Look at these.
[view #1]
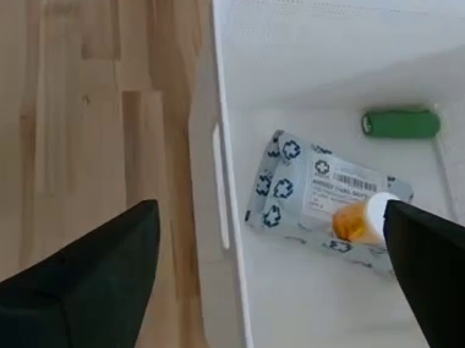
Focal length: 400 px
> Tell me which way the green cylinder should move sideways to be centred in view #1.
left
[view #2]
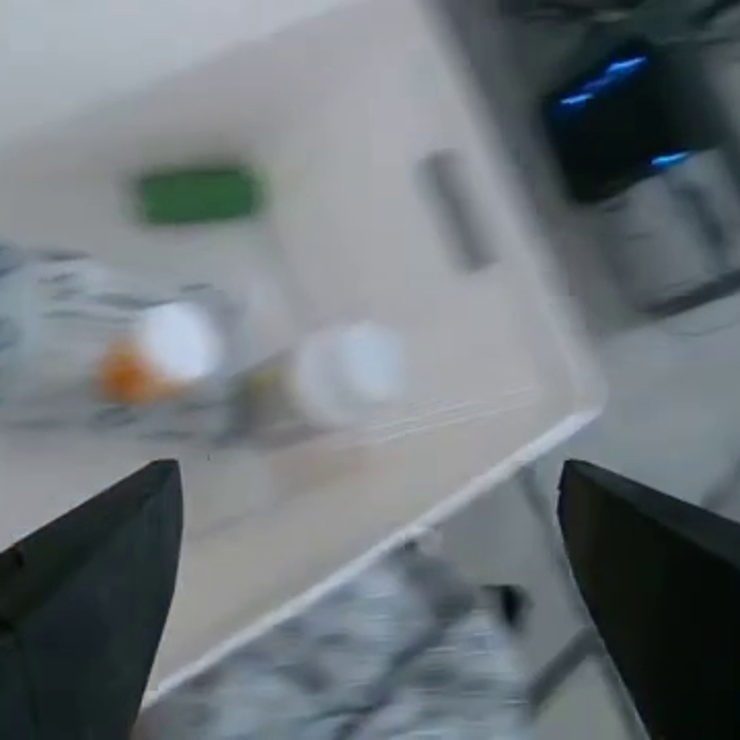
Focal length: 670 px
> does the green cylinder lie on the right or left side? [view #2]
left
